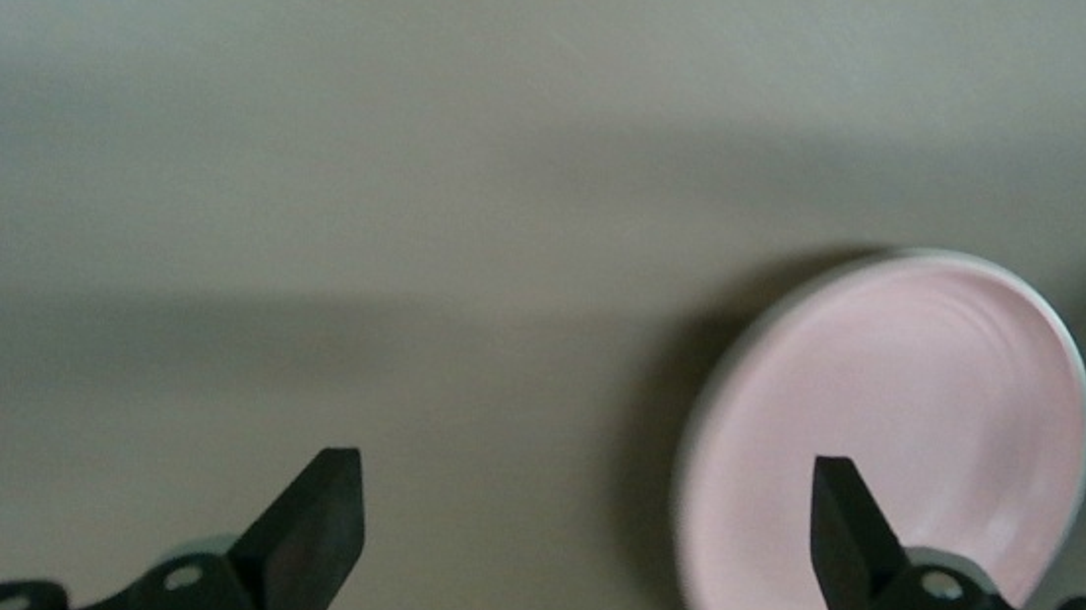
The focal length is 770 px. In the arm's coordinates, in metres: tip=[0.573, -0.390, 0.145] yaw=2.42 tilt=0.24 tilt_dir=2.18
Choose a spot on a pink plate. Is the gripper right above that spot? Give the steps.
Pink plate: pixel (905, 435)
Where the gripper would land: (526, 320)
Error right in the image ≈ 0.160 m
Error up in the image ≈ -0.063 m
Image right, in the arm's axes = (cos(yaw), sin(yaw)) = (cos(2.42), sin(2.42)) = (-0.751, 0.661)
Image up, in the arm's axes = (-sin(yaw), cos(yaw)) = (-0.661, -0.751)
Move = error right × image right + error up × image up = 0.160 × (-0.751, 0.661) + (-0.063) × (-0.661, -0.751) = (-0.079, 0.153) m
New position = tip + move = (0.573, -0.390) + (-0.079, 0.153) = (0.494, -0.237) m
Distance to move = √((-0.079)² + 0.153²) = 0.172 m
Lined up (within 0.02 m)? 0.172 ≥ 0.02, so no
